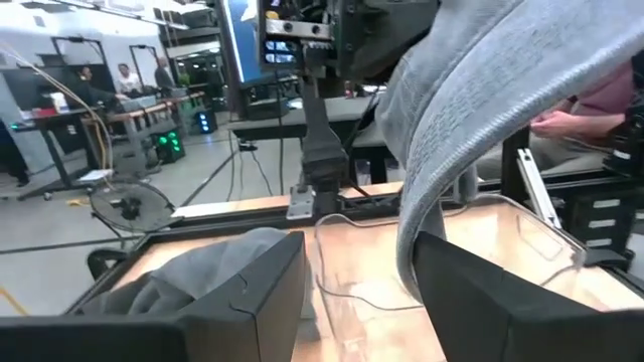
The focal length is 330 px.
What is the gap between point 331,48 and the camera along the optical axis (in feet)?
0.787

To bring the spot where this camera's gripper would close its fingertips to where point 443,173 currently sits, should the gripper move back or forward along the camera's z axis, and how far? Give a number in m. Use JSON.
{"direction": "back", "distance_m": 0.021}

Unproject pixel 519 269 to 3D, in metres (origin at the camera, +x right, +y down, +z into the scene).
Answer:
(0.271, 0.119, 0.448)

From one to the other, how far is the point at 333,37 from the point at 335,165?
39.1cm

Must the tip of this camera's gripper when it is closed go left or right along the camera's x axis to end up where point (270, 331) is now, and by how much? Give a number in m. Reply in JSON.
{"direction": "left", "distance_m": 0.021}

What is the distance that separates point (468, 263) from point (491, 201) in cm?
63.7

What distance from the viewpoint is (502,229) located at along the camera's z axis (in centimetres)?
54.9

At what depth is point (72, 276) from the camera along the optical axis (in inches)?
90.57

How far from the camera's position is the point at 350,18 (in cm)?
22.2

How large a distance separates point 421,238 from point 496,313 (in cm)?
3.9

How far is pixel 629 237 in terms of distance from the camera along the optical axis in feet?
2.119

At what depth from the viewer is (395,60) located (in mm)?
212

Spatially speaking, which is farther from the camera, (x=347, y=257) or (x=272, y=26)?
(x=347, y=257)

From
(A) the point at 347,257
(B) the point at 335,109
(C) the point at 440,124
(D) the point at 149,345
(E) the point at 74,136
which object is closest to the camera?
(D) the point at 149,345

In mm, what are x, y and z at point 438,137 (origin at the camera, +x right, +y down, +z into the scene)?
(34, -14, 96)

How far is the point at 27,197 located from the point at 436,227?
554.7 centimetres

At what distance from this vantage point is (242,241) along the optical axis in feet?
1.326

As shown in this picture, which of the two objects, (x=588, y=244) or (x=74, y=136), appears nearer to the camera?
(x=588, y=244)

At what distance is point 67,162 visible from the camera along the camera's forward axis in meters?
4.189

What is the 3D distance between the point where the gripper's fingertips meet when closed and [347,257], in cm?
43.4

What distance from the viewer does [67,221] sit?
3289 millimetres

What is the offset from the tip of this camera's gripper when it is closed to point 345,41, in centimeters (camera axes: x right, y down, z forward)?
(0.4, -11.8, 11.6)

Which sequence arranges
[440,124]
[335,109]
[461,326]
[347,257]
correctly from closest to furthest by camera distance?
1. [461,326]
2. [440,124]
3. [347,257]
4. [335,109]

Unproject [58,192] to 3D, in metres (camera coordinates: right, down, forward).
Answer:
(-3.445, 0.109, 4.171)

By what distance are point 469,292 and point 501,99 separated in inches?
1.89

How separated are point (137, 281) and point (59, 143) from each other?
4863mm

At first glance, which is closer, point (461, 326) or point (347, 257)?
point (461, 326)
